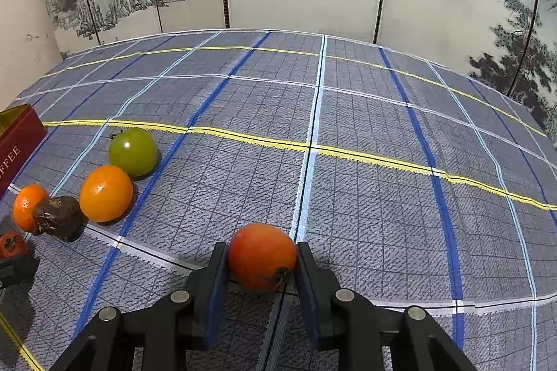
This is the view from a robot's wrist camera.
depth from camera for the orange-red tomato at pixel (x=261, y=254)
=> 0.100 metres.
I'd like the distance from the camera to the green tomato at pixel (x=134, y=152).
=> 0.148 metres.
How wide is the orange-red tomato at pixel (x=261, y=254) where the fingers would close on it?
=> 0.030 metres.
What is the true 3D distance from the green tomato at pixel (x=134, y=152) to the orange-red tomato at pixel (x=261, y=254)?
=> 0.110 metres.
